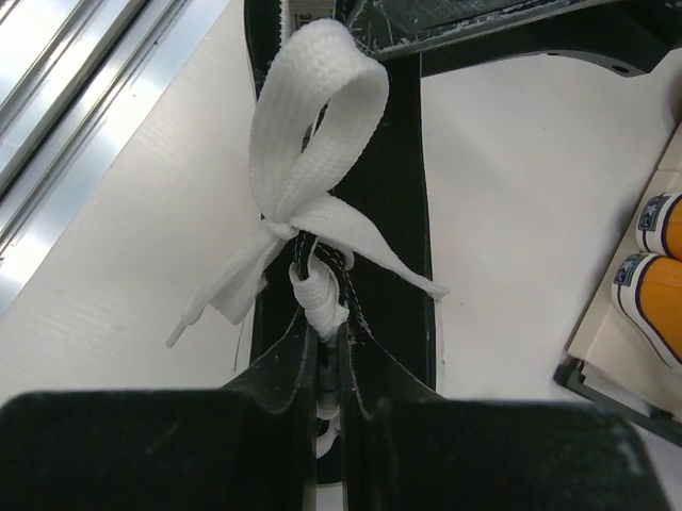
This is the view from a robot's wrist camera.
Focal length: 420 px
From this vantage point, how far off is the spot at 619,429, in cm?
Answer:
about 3.3 centimetres
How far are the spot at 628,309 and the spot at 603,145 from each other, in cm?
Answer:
about 17.1 centimetres
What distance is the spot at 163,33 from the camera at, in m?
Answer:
about 0.257 metres
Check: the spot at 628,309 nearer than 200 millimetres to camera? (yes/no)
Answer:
no
